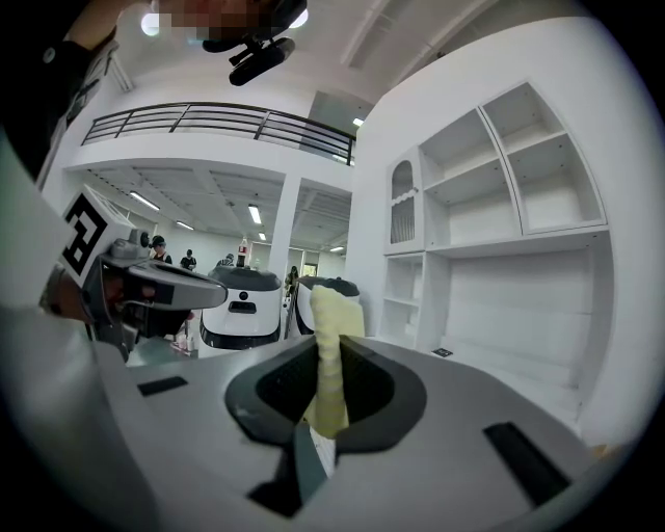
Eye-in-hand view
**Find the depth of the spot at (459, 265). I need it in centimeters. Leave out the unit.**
70.2

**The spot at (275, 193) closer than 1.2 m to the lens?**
no

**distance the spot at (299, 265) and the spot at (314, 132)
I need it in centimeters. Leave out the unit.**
408.8

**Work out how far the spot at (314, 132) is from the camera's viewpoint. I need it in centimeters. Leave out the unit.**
220.9

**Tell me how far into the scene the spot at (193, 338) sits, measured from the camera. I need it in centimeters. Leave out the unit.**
144.3

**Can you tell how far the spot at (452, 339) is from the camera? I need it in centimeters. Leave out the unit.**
64.4

